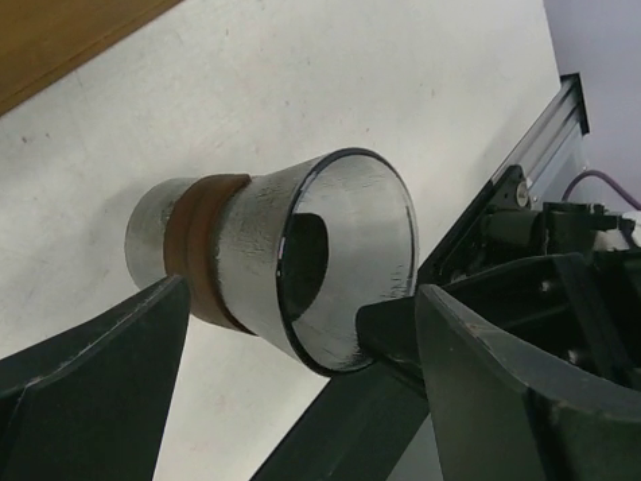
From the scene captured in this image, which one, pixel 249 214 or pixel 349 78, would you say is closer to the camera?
pixel 249 214

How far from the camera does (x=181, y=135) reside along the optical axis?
0.323 meters

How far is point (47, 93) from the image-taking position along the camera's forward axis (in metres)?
0.269

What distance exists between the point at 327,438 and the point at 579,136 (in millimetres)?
581

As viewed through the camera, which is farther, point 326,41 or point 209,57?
point 326,41

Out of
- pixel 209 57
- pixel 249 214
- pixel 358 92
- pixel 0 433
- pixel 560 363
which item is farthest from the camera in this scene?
pixel 358 92

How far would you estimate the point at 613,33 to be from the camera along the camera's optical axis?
655 mm

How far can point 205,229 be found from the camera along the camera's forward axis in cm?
20.2

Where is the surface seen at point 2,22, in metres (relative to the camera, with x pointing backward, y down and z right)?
(-0.229, -0.097, -0.141)

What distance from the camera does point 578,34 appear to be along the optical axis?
26.78 inches

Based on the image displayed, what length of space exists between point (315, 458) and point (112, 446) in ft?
1.179

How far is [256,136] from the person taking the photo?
0.363 meters

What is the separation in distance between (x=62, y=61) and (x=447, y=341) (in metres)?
0.229

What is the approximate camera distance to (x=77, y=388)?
8.5cm

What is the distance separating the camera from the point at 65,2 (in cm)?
24.6

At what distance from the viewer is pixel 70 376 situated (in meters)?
0.083

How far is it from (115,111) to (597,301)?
256 millimetres

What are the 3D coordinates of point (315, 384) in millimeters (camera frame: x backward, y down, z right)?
(-425, 115, -4)

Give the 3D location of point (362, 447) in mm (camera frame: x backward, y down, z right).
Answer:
(-469, 183, 37)

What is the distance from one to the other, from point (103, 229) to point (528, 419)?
0.272m

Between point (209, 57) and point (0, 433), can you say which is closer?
point (0, 433)

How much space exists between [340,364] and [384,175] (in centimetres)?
7.2

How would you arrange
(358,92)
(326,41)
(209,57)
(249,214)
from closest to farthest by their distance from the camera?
(249,214) → (209,57) → (326,41) → (358,92)
